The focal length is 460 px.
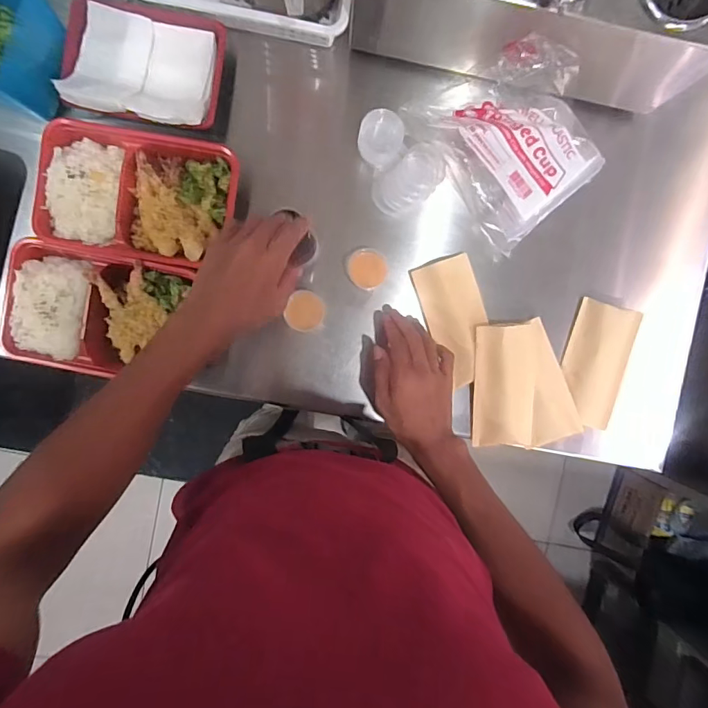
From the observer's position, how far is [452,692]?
7.89 inches

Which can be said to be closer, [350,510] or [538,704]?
[538,704]

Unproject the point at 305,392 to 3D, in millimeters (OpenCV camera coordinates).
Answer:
(-63, 50, 605)

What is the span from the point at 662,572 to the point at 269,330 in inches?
49.57

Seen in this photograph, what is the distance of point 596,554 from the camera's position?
135.5 cm

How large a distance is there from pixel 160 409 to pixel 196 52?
0.440 m

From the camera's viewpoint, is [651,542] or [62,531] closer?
[62,531]

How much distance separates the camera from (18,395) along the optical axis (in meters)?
1.336

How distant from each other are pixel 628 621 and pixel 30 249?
62.23 inches

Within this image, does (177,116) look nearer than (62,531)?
No

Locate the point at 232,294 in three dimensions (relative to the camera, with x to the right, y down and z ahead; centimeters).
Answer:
(-10.9, -5.4, 41.4)

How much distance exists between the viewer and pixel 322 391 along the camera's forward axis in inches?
23.73

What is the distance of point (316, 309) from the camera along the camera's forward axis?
0.569 meters

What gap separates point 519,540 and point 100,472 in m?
0.369

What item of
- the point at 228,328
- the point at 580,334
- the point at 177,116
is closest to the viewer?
the point at 228,328

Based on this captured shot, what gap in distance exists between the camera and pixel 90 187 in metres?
0.524

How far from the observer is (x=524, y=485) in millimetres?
1394

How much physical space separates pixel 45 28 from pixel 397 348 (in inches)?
20.61

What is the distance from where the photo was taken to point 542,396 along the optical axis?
23.16 inches

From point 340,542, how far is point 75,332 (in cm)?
42.8

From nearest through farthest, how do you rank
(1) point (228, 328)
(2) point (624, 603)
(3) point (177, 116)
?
(1) point (228, 328) → (3) point (177, 116) → (2) point (624, 603)

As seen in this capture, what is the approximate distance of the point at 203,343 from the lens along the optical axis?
0.408 m

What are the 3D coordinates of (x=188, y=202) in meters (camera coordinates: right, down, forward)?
(-0.195, -0.178, 0.541)
